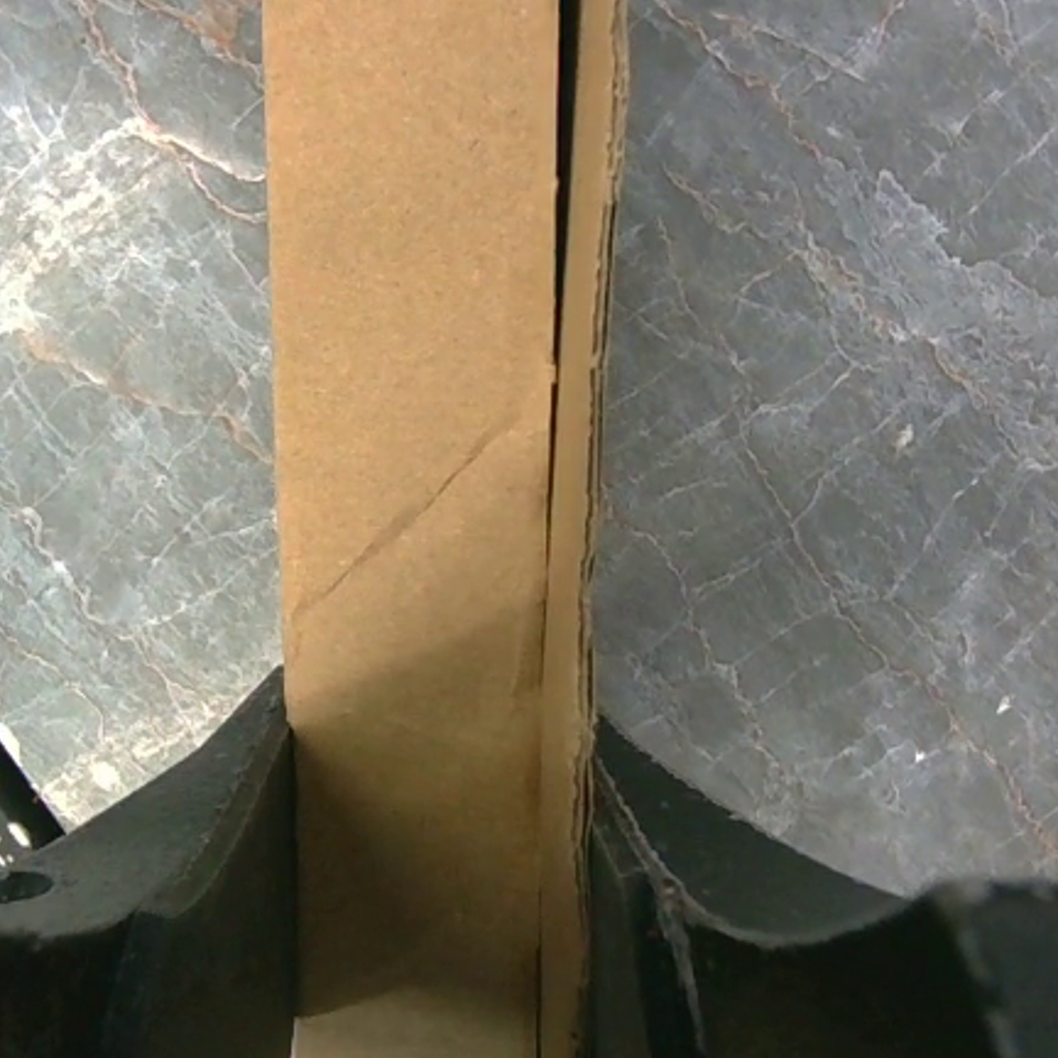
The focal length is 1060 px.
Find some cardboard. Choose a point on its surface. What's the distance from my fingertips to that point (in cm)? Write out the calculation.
Where the fingertips would meet: at (421, 686), depth ≈ 15.0 cm
Cardboard: at (434, 540), depth ≈ 11.2 cm
Ahead = object depth - fingertip depth = 11.2 - 15.0 = -3.8 cm
Right of the fingertips ≈ 0.2 cm
Down from the fingertips ≈ -2.0 cm
Distance = √(ahead² + right² + down²) = √((-3.8)² + 0.2² + (-2.0)²) = 4.3 cm
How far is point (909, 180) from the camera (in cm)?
23.6
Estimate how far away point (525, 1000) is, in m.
0.121
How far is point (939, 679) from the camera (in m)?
0.260
